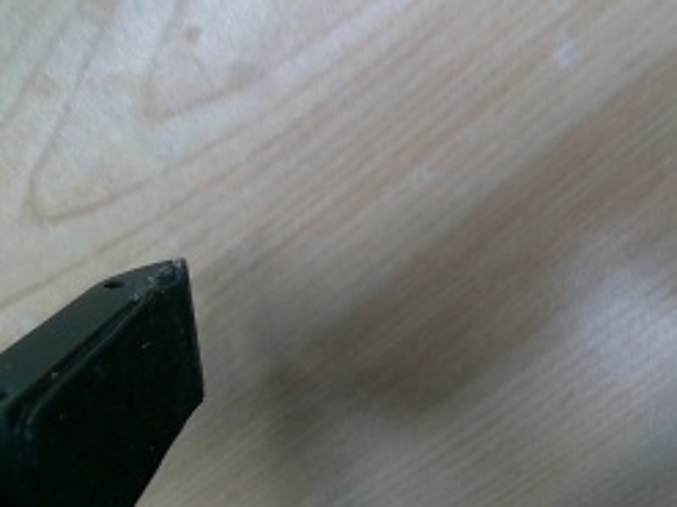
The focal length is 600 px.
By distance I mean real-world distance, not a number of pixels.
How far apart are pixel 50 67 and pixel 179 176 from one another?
2.7 centimetres

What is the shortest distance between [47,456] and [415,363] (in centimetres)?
6.8

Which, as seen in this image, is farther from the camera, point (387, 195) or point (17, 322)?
point (17, 322)

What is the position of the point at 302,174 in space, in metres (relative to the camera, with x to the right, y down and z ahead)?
(-0.006, -0.014, 0.107)

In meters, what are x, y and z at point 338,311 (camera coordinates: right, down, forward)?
(0.000, 0.011, 0.113)

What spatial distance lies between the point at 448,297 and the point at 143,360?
0.178ft

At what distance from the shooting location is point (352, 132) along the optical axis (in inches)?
4.06

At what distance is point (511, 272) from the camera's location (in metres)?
0.105

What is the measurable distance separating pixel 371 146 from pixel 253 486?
0.076 m

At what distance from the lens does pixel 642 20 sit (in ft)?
0.294

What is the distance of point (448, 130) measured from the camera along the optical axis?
0.328 feet

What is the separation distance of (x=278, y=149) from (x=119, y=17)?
1.27 inches

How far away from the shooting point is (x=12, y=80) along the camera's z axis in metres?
0.110

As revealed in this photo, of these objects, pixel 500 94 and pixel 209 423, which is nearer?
pixel 500 94

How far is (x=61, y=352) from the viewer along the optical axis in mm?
67

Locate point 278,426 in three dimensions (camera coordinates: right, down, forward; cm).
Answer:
(-1.2, 3.5, 12.3)

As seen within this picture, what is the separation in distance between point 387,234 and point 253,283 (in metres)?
0.027

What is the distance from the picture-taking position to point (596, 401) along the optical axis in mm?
110

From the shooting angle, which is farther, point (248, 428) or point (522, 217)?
point (248, 428)

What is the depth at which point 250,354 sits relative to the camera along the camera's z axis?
0.390 ft

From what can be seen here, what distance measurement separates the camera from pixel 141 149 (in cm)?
11.1
